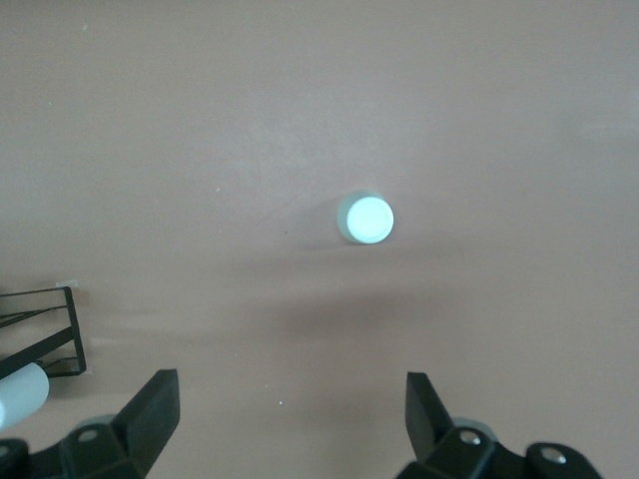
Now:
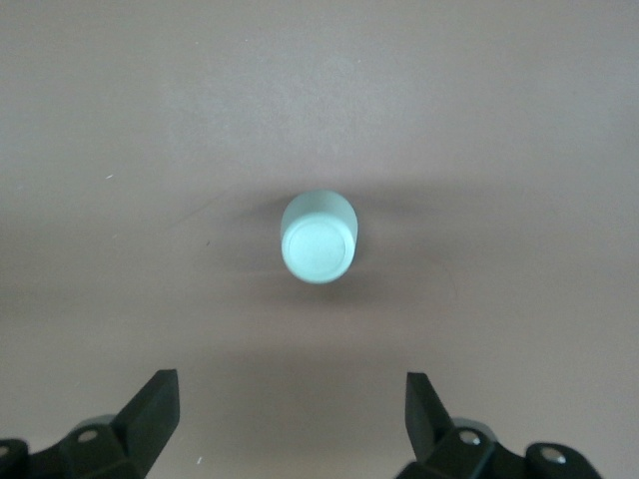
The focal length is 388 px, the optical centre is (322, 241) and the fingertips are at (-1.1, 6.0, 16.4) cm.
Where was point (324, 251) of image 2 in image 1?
[375, 221]
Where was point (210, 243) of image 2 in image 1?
[287, 232]
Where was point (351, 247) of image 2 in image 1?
[392, 219]
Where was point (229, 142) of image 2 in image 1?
[299, 161]
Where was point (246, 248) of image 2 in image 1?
[312, 233]
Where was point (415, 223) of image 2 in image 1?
[431, 208]
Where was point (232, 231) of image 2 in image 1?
[302, 221]
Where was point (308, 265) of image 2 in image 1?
[364, 231]
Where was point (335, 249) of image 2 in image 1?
[382, 219]
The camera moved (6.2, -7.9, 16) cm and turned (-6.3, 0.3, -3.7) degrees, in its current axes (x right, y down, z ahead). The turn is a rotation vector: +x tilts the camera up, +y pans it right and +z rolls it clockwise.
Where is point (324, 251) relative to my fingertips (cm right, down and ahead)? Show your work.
Match in image 1: (375, 221)
Lens distortion: small
With the camera's turn undone = (375, 221) rotated by (6.3, -0.3, 3.7) degrees = (376, 181)
Parallax in y = 181 − 251 = -70 px
Pixels from centre = 181 − 241 = -60 px
Depth = (focal length × move down − pixels from centre × move ahead) ÷ parallax = (388 × (-7.9) − (-60) × 16) ÷ (-70) = (-3065.2 − (-960)) ÷ (-70) = -2105.2 ÷ (-70) = 30.1 cm
Right of the camera = (x − centre x) × depth ÷ focal length = (324 − 322) × 30.1 ÷ 388 = 0.2 cm
Down from the camera = (y − centre y) × depth ÷ focal length = (251 − 241) × 30.1 ÷ 388 = 0.8 cm
Offset = (right, down, depth) − fingertips = (0.2, 0.8, 30.1) − (-1.1, 6.0, 16.4) = (1.3, -5.2, 13.7) cm
Between the fingers? no
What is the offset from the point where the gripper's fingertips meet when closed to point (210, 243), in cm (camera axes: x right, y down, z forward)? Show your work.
Match in image 1: (287, 232)
Lens distortion: small
With the camera's turn undone = (287, 232) rotated by (6.3, -0.3, 3.7) degrees = (287, 187)
Parallax in x = 287 − 210 = 77 px
Pixels from centre = 287 − 322 = -35 px
Depth = (focal length × move right − pixels from centre × move ahead) ÷ parallax = (388 × 6.2 − (-35) × 16) ÷ 77 = (2405.6 − (-560)) ÷ 77 = 2965.6 ÷ 77 = 38.5 cm
Right of the camera = (x − centre x) × depth ÷ focal length = (210 − 322) × 38.5 ÷ 388 = -11.1 cm
Down from the camera = (y − centre y) × depth ÷ focal length = (243 − 241) × 38.5 ÷ 388 = 0.2 cm
Offset = (right, down, depth) − fingertips = (-11.1, 0.2, 38.5) − (-1.1, 6.0, 16.4) = (-10.0, -5.8, 22.1) cm
Between the fingers? no
